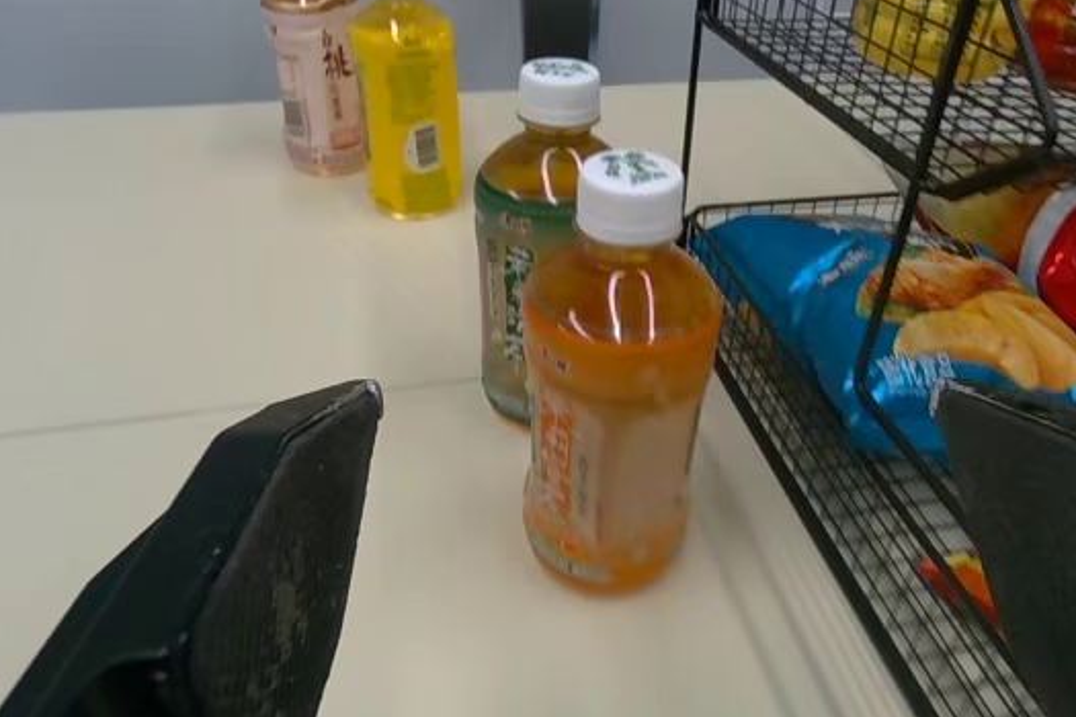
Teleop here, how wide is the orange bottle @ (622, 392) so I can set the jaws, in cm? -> Best guess: 5.5 cm.
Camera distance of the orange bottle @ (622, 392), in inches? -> The orange bottle @ (622, 392) sits about 9.0 in away.
